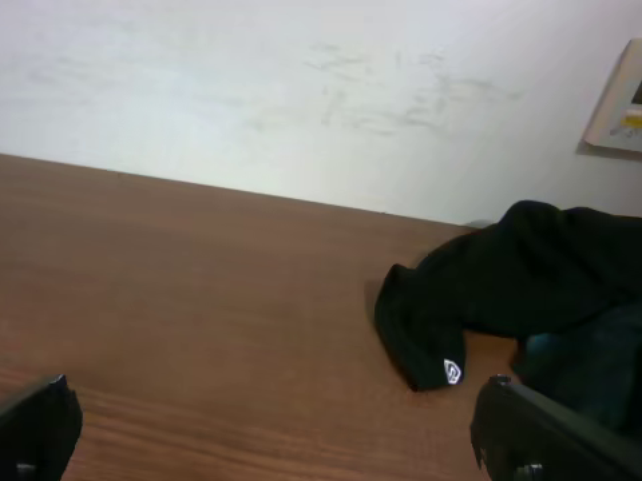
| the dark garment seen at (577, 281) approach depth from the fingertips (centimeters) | 26.8 |
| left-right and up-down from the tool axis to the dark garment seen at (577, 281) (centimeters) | right: 27.1 / down: 12.4 |
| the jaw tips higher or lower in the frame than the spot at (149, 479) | higher |
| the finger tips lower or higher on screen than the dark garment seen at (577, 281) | lower |
